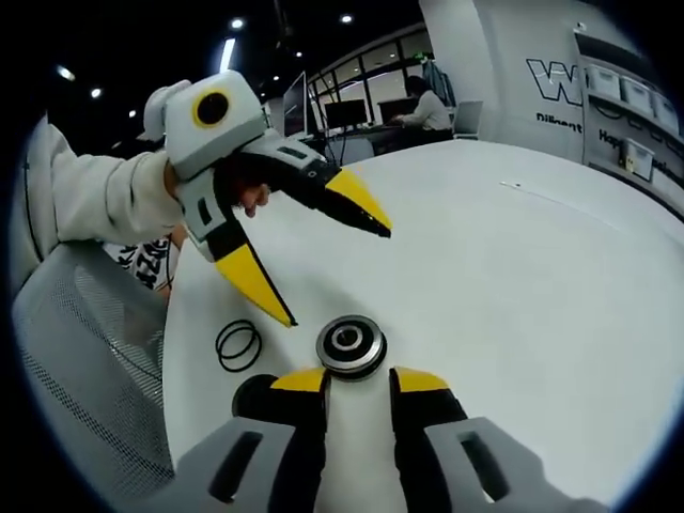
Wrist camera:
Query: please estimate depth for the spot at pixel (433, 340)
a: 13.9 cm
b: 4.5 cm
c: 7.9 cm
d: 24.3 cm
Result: a
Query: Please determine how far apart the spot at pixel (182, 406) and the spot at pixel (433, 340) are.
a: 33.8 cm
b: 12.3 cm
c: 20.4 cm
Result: c
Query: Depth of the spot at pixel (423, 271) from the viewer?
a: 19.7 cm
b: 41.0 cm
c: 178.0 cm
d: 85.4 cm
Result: a
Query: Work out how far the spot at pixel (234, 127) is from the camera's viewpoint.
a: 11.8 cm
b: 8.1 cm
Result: a
